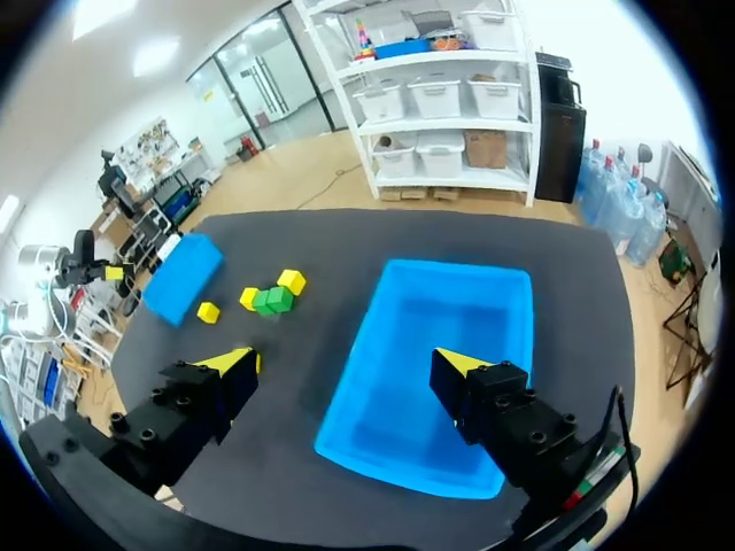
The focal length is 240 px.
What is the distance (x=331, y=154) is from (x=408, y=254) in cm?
255.4

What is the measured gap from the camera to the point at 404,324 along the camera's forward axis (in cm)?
30.2

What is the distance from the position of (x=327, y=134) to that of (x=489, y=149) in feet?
8.427

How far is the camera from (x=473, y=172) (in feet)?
4.414

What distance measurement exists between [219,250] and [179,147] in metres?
3.953

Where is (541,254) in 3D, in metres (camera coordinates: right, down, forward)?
(0.289, -0.020, 0.289)

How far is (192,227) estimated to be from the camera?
273.4cm

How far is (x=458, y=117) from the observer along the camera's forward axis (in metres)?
1.054

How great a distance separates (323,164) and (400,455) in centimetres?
262.4

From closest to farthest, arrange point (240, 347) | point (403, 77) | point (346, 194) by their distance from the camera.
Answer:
1. point (240, 347)
2. point (403, 77)
3. point (346, 194)

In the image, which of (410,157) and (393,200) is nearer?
(410,157)

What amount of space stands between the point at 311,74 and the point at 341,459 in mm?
3586

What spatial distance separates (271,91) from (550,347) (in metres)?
4.031

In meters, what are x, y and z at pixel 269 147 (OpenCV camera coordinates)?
(-1.470, -2.123, 3.742)

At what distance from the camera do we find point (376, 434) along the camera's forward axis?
0.739ft

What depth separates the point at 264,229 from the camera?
0.571 m

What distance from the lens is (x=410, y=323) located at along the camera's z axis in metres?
0.301

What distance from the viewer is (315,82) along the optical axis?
8.256ft

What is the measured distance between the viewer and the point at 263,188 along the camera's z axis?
102.00 inches

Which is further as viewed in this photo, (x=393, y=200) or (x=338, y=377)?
(x=393, y=200)

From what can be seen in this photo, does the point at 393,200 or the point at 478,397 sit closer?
the point at 478,397

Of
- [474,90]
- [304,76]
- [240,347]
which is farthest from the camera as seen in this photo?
[304,76]

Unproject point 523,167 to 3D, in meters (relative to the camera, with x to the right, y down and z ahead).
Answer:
(1.147, -0.678, 1.236)
